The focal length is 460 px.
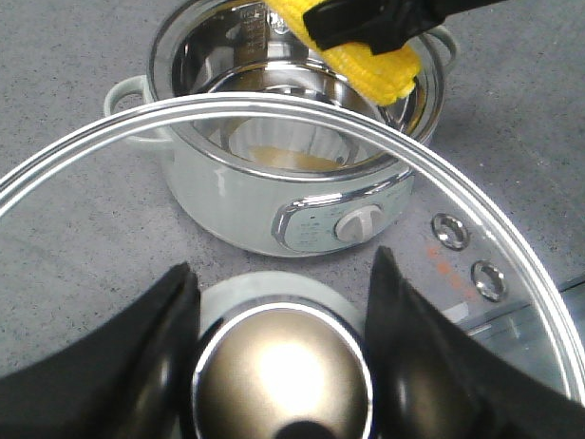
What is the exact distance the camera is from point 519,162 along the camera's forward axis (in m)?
0.512

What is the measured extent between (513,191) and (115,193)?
1.331 feet

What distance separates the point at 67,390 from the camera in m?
0.067

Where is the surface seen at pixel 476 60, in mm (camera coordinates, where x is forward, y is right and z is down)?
(599, 239, -207)

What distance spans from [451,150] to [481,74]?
14.3 centimetres

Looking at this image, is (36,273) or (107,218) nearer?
(36,273)

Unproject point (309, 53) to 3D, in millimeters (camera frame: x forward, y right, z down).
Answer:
(480, 17, -173)

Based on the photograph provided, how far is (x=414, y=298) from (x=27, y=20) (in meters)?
0.650

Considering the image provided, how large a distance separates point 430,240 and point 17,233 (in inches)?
15.12

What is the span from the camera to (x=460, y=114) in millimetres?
545

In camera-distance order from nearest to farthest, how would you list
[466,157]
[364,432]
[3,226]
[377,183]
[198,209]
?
[364,432]
[377,183]
[198,209]
[3,226]
[466,157]

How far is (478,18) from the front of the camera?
2.122 ft

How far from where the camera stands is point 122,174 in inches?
18.40

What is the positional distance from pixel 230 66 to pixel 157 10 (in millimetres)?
220

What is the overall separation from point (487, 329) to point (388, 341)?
347mm

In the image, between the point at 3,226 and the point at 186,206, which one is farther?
the point at 3,226

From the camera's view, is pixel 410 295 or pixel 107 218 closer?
pixel 410 295

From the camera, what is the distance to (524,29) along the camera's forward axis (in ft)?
2.103

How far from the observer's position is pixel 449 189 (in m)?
0.178

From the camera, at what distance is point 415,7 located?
295 millimetres

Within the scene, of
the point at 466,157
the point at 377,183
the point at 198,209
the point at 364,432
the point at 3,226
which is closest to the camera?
the point at 364,432

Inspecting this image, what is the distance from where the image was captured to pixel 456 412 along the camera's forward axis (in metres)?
0.075

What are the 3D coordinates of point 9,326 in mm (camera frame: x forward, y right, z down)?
(383, -228, 86)
